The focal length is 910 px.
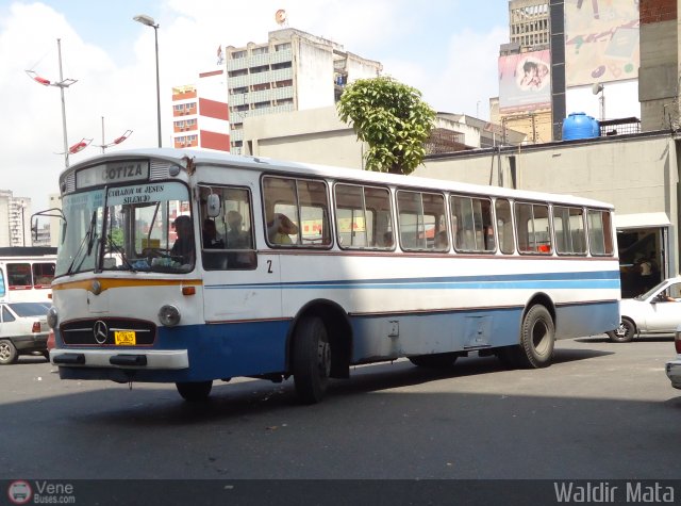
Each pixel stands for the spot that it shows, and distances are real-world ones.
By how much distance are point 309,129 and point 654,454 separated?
40308 millimetres

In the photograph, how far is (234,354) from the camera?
31.9 feet

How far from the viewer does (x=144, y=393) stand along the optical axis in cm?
1323

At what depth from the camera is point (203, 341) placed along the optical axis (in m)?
9.40

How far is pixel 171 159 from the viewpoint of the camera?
381 inches

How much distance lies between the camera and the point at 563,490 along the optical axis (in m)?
6.36

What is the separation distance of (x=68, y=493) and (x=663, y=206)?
27.0 m

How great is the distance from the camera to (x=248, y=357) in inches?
389

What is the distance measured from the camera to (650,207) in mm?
30484

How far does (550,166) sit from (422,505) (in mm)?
27796

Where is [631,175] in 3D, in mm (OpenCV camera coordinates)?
(9787, -2612, 30766)

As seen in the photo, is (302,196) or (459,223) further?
(459,223)

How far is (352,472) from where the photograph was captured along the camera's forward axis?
7.02m

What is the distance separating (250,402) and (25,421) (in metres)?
2.73

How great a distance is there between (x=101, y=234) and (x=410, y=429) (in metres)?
3.95

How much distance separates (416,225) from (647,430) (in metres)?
5.03

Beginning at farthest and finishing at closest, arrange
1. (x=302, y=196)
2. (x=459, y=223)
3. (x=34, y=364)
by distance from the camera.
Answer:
(x=34, y=364), (x=459, y=223), (x=302, y=196)

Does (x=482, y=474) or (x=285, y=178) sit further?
(x=285, y=178)

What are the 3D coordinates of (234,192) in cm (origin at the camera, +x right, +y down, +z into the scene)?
(-117, -67, 1009)

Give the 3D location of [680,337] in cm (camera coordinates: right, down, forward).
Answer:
(373, 92, 1005)

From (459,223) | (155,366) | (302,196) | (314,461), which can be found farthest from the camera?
(459,223)

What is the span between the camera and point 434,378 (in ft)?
45.4

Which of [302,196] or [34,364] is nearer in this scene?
[302,196]
